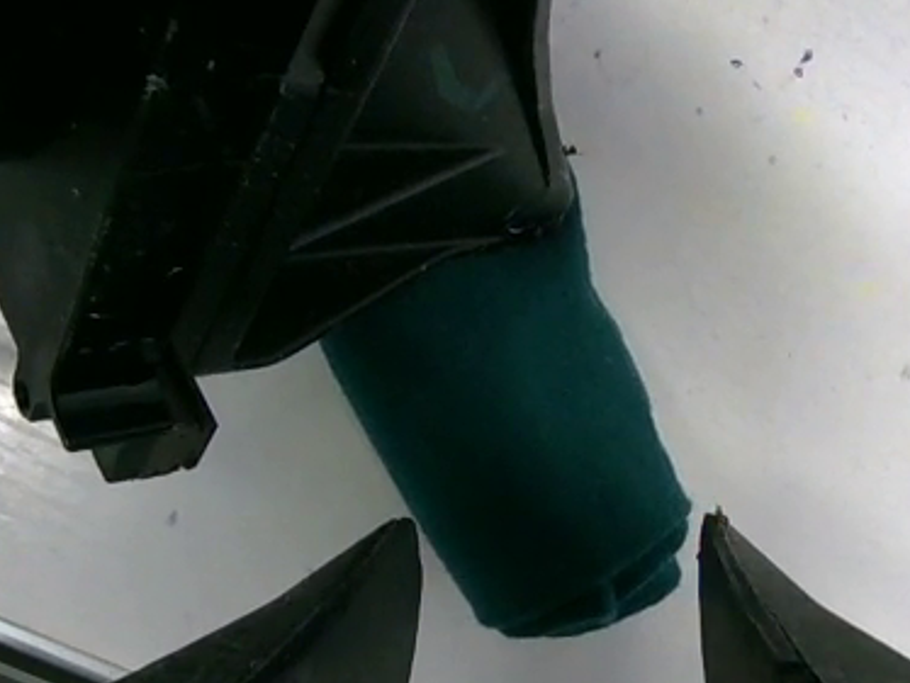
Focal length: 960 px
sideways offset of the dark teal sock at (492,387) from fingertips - Left 1.1 centimetres
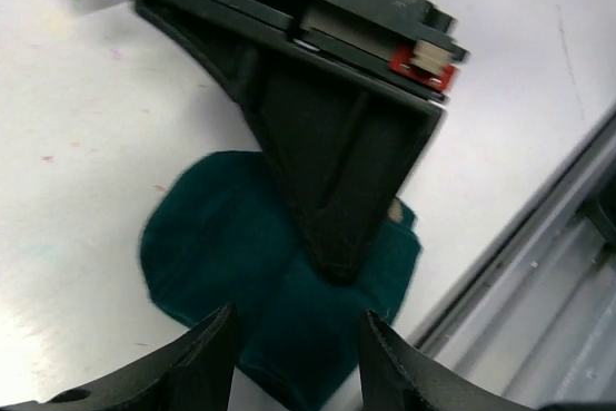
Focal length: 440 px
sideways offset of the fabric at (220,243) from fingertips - Left 3.2 centimetres
